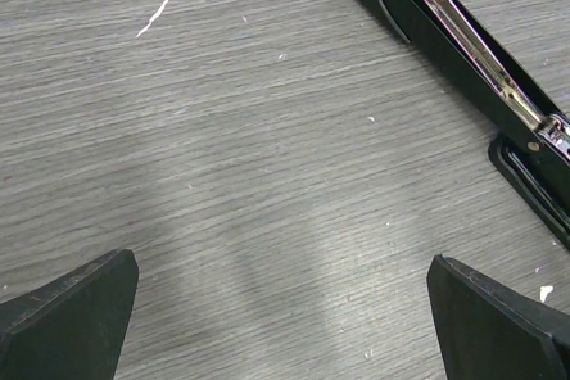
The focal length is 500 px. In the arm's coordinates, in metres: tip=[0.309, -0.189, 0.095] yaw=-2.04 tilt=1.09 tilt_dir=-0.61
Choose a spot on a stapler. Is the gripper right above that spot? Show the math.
Stapler: at (542, 153)
Going straight down, the gripper lands at: (236, 275)
Error right in the picture: about 0.145 m
Error up in the picture: about 0.061 m
Picture right, in the arm's axes = (cos(yaw), sin(yaw)) = (cos(-2.04), sin(-2.04)) = (-0.452, -0.892)
Picture up, in the arm's axes = (-sin(yaw), cos(yaw)) = (0.892, -0.452)
Move = error right * picture right + error up * picture up = 0.145 * (-0.452, -0.892) + 0.061 * (0.892, -0.452) = (-0.011, -0.157) m
Goal = tip + move = (0.309, -0.189) + (-0.011, -0.157) = (0.298, -0.346) m
Distance to move = sqrt((-0.011)^2 + (-0.157)^2) = 0.157 m
Lined up (within 0.02 m)? 0.157 >= 0.02, so no
